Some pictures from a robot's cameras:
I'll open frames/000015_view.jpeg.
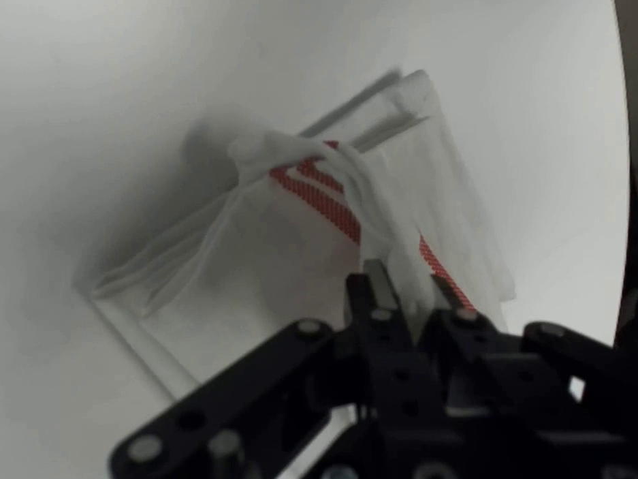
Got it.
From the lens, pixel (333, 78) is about 22.2cm away.
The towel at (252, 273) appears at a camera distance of 21.2cm.
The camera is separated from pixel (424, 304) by 14.5cm.
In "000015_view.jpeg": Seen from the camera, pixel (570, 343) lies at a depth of 12.0cm.
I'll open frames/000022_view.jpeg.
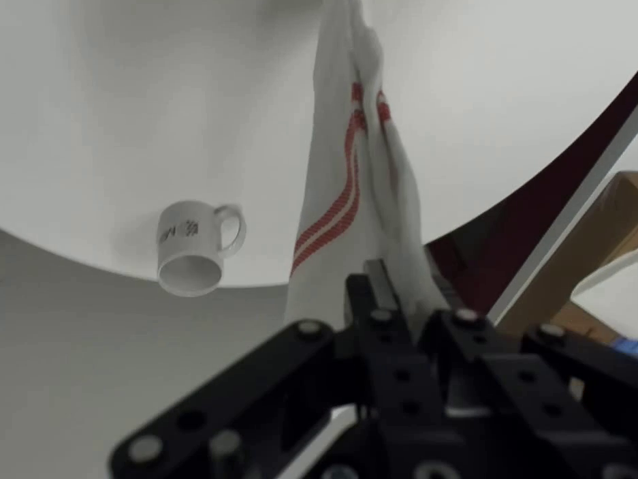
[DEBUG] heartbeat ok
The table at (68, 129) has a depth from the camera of 56.0cm.
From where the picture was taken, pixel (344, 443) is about 9.2cm away.
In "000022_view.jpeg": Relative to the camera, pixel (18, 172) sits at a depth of 58.7cm.
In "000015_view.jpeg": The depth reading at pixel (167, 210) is 21.5cm.
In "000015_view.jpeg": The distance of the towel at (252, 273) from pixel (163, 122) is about 7.3cm.
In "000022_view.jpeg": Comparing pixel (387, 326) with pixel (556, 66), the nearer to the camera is pixel (387, 326).
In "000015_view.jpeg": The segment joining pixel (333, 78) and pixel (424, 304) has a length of 12.1cm.
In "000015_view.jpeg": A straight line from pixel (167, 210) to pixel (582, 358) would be 16.5cm long.
